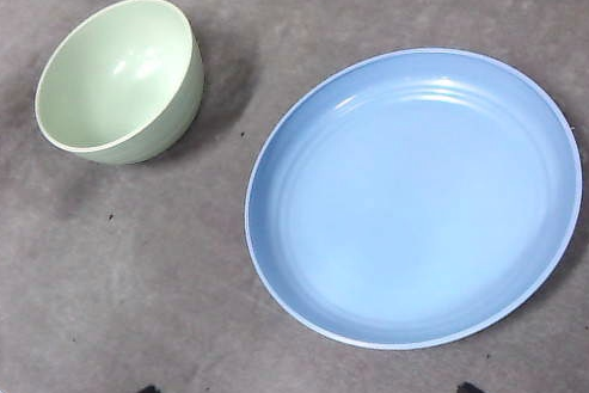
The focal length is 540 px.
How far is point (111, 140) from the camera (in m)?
0.454
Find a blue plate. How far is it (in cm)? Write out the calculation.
Position in the image: (415, 190)
Opposite edges: (246, 198), (580, 198)
Span in the image = 580 - 246 = 334 px
True span ≈ 19.9 cm
Depth = focal length · true span / span in the image = 540 · 19.9 / 334 = 32.2 cm
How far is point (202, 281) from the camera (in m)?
0.378
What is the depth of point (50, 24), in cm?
53.8
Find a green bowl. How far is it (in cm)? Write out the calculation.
Position in the image: (118, 96)
Opposite edges: (40, 80), (202, 80)
Span in the image = 202 - 40 = 162 px
True span ≈ 13.3 cm
Depth = focal length · true span / span in the image = 540 · 13.3 / 162 = 44.3 cm
